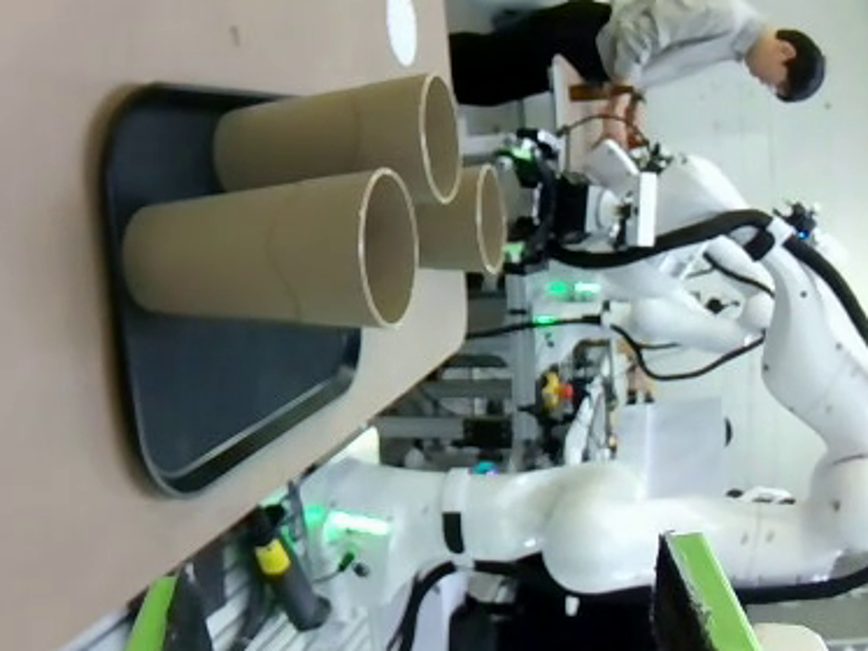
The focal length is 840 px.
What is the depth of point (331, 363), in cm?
75.4
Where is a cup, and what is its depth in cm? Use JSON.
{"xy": [399, 126], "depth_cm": 51.7}
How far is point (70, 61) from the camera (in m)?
0.440
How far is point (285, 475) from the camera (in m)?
0.679
